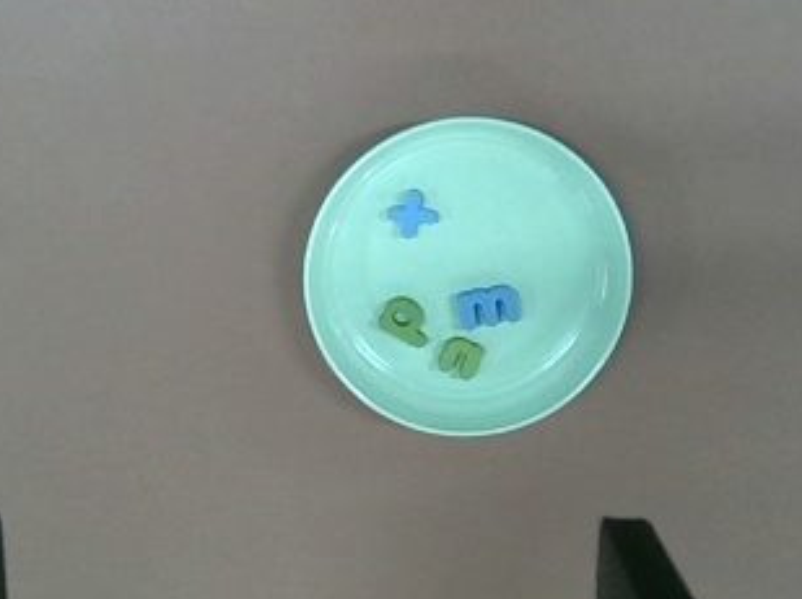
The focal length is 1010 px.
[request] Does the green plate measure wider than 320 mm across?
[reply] no
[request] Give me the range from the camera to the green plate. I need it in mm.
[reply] 633
